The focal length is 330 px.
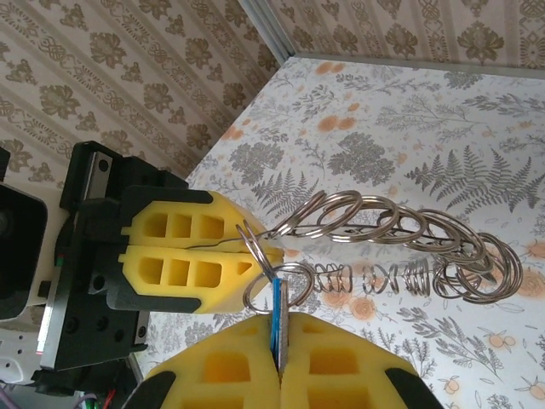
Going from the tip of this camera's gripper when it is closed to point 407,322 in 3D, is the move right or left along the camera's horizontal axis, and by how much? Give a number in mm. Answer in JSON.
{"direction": "right", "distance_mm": 149}

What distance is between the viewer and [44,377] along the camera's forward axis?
1.519 ft

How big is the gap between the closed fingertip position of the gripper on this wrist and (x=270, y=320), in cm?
1.1

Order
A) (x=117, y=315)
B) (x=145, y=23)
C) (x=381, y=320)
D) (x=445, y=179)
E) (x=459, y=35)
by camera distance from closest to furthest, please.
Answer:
(x=117, y=315), (x=381, y=320), (x=445, y=179), (x=459, y=35), (x=145, y=23)

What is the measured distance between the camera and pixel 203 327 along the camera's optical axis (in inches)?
20.97

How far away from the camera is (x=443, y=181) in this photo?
44.0 cm

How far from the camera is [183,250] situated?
13.6cm

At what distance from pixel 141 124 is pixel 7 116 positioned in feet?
0.80

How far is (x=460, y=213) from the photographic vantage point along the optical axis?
40.7 centimetres

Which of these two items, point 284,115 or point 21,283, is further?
point 284,115

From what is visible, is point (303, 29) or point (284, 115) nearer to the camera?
point (284, 115)

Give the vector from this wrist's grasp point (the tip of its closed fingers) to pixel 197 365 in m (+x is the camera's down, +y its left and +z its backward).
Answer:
(-0.003, 0.017, 0.027)

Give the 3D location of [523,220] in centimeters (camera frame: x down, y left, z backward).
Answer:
(1.8, -27.6, -36.5)

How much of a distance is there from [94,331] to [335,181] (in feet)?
1.46

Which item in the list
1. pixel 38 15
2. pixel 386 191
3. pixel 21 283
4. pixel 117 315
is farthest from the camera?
pixel 38 15

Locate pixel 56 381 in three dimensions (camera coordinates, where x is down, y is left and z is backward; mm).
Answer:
(254, 314, -472)

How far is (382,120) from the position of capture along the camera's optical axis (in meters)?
0.56

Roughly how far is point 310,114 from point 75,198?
57.3 cm

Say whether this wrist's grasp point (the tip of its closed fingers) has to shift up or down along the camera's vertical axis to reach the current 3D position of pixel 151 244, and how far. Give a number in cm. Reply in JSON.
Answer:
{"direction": "up", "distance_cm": 1.9}

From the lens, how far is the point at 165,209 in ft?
0.47

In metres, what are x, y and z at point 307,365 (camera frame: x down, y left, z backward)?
(0.032, -0.007, -0.066)

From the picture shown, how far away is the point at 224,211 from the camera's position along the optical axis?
0.14 m

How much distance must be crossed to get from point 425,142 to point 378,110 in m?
0.12

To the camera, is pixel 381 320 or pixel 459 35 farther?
pixel 459 35

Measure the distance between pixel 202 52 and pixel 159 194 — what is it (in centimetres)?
73.6

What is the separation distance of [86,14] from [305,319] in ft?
2.50

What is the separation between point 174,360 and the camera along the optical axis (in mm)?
68
